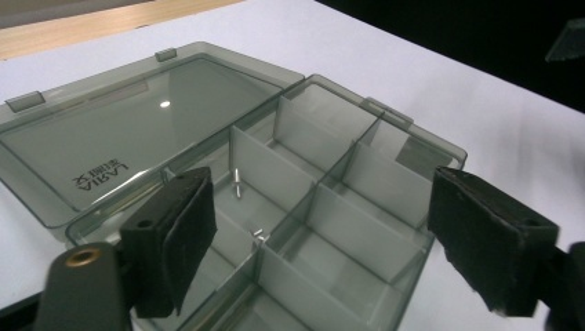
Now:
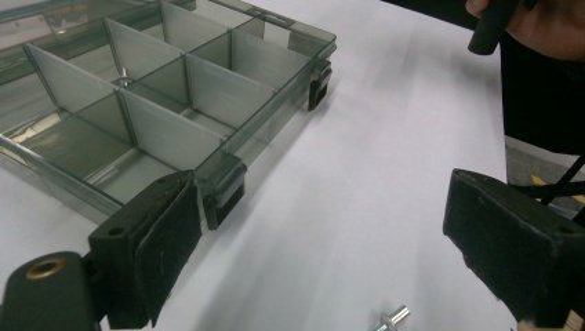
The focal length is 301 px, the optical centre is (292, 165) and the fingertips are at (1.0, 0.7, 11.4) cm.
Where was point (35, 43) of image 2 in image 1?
[170, 165]
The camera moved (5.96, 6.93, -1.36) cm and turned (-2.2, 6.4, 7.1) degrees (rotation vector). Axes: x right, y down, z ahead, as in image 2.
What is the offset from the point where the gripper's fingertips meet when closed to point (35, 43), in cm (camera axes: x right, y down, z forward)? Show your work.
Match in image 1: (170, 165)
Lens distortion: small
Corrected for the turn = (170, 165) rotated by (2.2, -6.4, -7.1) degrees = (129, 171)
Disparity in y = 171 - 43 = 128 px
Pixels from centre = 171 - 165 = 6 px
Depth = (focal length * move down - pixels from centre * move ahead) / disparity = (301 * 6.93 - 6 * (-1.36)) / 128 = (2085.93 - (-8.16)) / 128 = 2094.09 / 128 = 16.4 cm
Right of the camera ≈ -14.2 cm
Down from the camera ≈ -6.8 cm
Offset = (right, down, depth) - fingertips = (-14.2, -6.8, 16.4) - (1.0, 0.7, 11.4) = (-15.2, -7.5, 5.0) cm
Between the fingers? no
